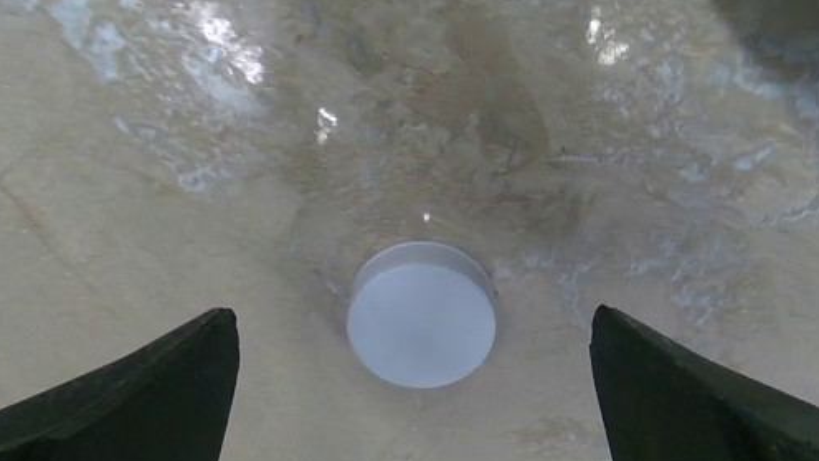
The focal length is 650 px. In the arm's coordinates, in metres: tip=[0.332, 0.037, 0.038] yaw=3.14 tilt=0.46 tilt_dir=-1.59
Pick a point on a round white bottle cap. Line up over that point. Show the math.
Round white bottle cap: at (421, 316)
Where the gripper would land: (413, 283)
Gap right in the image ≈ 0.002 m
Gap up in the image ≈ -0.010 m
Image right, in the arm's axes = (cos(yaw), sin(yaw)) = (cos(3.14), sin(3.14)) = (-1.000, 0.002)
Image up, in the arm's axes = (-sin(yaw), cos(yaw)) = (-0.002, -1.000)
Move = gap right × image right + gap up × image up = 0.002 × (-1.000, 0.002) + (-0.010) × (-0.002, -1.000) = (-0.002, 0.010) m
New position = tip + move = (0.332, 0.037) + (-0.002, 0.010) = (0.330, 0.047) m
Distance to move = √((-0.002)² + 0.010²) = 0.010 m
Already lined up (within 0.02 m)? 0.010 < 0.02, so yes
